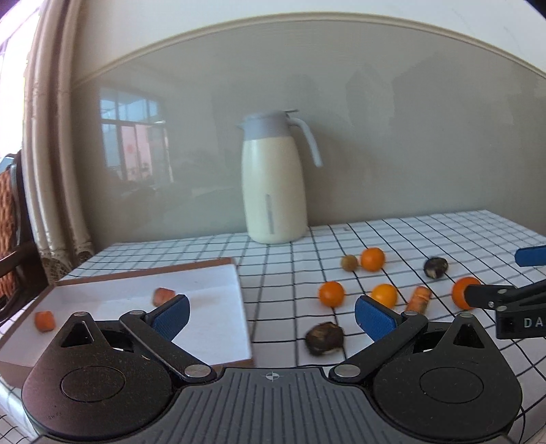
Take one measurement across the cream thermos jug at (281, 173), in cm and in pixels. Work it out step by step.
True size ≈ 27.2 cm
Edges: (279, 110), (284, 242)
Size in the image = √((284 - 279)² + (242 - 110)²) = 132 px
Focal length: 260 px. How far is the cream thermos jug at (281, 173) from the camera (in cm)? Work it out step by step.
Distance = focal length × true size / size in the image = 260 × 27.2 / 132 = 53.6 cm
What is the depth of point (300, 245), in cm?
51.8
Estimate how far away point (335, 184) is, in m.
0.611
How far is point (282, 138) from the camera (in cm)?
48.6
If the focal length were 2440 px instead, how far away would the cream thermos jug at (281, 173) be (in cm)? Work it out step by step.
Distance = focal length × true size / size in the image = 2440 × 27.2 / 132 = 502.8 cm
